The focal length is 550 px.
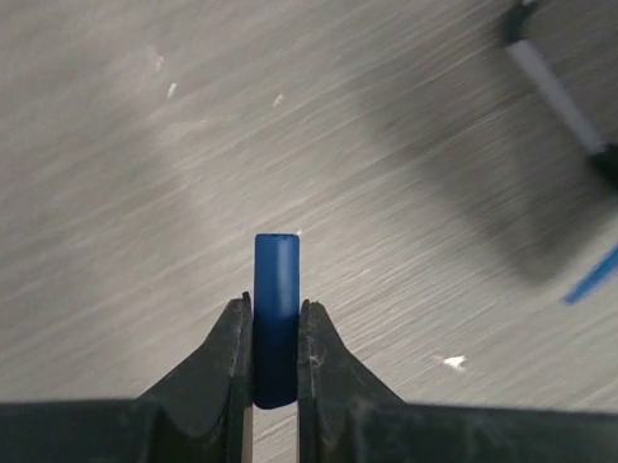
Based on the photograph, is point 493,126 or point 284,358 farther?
point 493,126

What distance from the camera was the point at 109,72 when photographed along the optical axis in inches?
10.83

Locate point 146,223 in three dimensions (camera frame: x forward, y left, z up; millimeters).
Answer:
(290, 87, 4)

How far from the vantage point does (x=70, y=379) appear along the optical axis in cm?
29.4

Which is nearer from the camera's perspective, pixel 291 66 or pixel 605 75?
pixel 291 66

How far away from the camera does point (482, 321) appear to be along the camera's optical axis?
0.339 meters

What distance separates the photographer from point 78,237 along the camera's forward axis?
284 mm

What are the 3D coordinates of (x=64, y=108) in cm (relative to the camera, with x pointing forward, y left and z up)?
(27.3, 12.5, 6.2)

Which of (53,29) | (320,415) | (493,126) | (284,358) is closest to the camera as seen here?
(320,415)

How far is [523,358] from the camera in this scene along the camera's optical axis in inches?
13.72

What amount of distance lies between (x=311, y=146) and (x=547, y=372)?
21.0 cm

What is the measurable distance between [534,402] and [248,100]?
26.0 cm

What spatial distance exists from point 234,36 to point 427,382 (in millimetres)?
230

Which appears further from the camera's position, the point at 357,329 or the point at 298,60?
the point at 357,329

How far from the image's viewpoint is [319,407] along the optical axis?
3.04 inches

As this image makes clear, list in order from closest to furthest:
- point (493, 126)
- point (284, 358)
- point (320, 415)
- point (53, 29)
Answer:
point (320, 415) < point (284, 358) < point (53, 29) < point (493, 126)

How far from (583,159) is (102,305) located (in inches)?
11.45

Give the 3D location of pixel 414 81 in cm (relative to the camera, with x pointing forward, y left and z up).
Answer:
(30.7, -5.7, 8.2)

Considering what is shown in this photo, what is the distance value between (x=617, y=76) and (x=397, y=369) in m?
0.215

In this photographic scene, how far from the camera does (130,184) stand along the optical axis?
0.936 feet

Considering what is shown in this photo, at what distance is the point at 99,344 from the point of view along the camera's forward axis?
0.967ft

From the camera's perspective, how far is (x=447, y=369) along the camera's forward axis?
13.36 inches

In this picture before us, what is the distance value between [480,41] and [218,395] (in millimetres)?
284
